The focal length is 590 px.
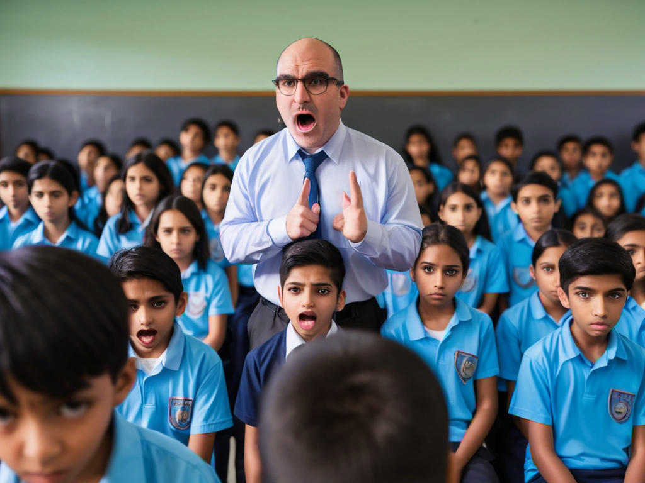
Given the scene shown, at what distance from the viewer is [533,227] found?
3.06m

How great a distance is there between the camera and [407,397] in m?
0.58

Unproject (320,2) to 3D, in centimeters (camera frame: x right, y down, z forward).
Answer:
(-2, -229, 564)

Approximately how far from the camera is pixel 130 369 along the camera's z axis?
790 millimetres

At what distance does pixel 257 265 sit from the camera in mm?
1960

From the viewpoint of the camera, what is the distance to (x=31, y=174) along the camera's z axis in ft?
9.89

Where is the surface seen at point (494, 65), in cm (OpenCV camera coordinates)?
(166, -170, 568)

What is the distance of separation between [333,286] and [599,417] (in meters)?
0.86

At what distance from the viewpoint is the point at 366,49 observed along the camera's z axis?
5.64 meters

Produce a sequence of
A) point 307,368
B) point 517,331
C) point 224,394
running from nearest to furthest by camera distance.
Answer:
point 307,368, point 224,394, point 517,331

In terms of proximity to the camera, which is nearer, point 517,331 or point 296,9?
point 517,331

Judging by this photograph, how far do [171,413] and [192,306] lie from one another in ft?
2.83

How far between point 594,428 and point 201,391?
1.13 m

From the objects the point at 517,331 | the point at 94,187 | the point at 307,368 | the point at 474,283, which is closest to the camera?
the point at 307,368

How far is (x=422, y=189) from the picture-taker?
146 inches

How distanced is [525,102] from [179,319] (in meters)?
4.45

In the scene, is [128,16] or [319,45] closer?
[319,45]

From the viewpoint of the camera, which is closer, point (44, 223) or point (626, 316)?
point (626, 316)

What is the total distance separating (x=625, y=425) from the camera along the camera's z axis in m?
1.69

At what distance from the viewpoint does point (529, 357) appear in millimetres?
1767

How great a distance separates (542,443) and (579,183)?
11.9 ft

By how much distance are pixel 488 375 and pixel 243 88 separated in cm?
439

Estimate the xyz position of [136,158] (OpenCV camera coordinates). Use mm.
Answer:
(-981, -442, 3117)
